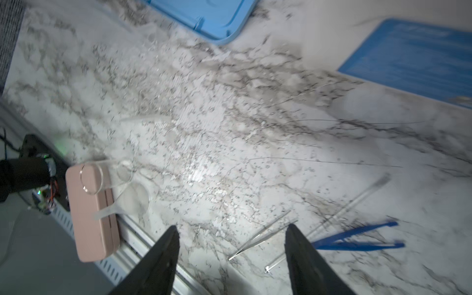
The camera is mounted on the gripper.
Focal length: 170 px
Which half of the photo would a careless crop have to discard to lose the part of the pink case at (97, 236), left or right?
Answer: left
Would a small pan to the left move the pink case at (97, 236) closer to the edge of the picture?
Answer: no
